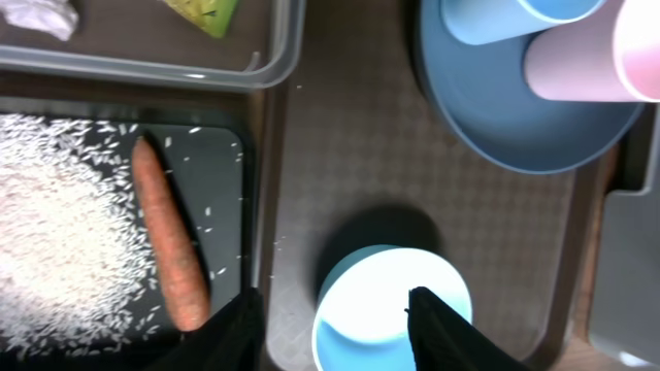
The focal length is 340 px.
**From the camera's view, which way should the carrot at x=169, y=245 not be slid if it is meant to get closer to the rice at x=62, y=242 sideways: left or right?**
right

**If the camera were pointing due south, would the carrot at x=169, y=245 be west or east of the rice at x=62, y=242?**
west

